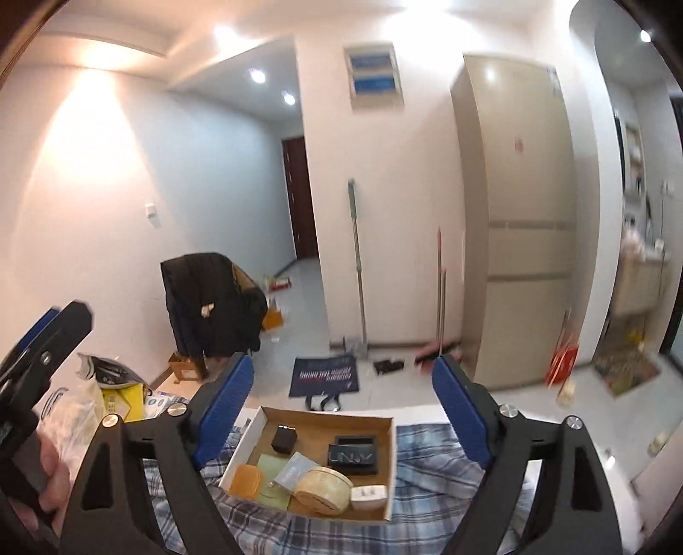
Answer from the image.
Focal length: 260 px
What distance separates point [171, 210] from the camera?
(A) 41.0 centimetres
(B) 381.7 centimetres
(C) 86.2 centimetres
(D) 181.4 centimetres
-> (D)
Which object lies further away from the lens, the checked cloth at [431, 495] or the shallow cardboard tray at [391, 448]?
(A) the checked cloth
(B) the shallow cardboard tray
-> (B)
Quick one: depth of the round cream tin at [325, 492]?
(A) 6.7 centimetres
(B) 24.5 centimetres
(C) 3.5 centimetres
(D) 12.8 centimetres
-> (B)
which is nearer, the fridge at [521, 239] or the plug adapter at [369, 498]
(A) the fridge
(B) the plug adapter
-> (B)
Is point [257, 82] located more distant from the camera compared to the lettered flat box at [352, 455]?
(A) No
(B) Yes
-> (B)
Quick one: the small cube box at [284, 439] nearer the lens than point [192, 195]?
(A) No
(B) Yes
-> (B)
